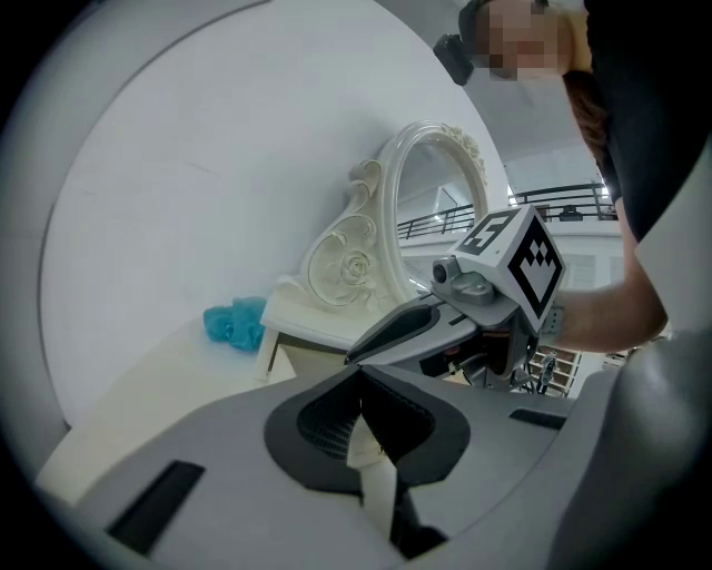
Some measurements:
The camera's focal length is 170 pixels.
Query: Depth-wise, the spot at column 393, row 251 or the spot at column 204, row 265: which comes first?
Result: spot at column 204, row 265
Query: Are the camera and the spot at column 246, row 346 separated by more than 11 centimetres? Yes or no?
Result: Yes.
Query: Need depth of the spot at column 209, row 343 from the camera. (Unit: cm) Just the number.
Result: 20.0
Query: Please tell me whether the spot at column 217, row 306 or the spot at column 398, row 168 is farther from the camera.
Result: spot at column 398, row 168
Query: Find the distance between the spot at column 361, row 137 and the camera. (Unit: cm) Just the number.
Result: 34.4
